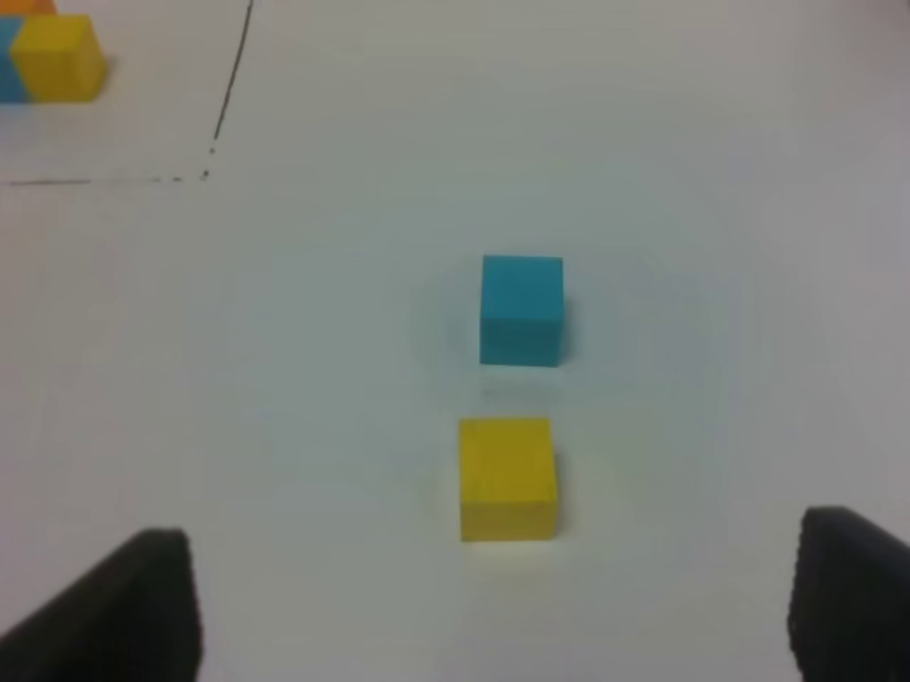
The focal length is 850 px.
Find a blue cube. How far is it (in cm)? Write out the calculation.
Location: (522, 306)
Edge pixels: (522, 257), (522, 365)
Size in the image = 365 - 257 = 108 px
Actual size: about 5.4 cm
Depth = focal length * actual size / size in the image = 850 * 5.4 / 108 = 42.5 cm
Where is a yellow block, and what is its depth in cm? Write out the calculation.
Location: (509, 503)
Edge pixels: (507, 418), (509, 539)
Size in the image = sqrt((509 - 507)^2 + (539 - 418)^2) = 121 px
Actual size: about 5.2 cm
Depth = focal length * actual size / size in the image = 850 * 5.2 / 121 = 36.5 cm
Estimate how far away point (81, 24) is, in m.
0.56
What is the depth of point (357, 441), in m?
0.41
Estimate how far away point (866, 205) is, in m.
0.49
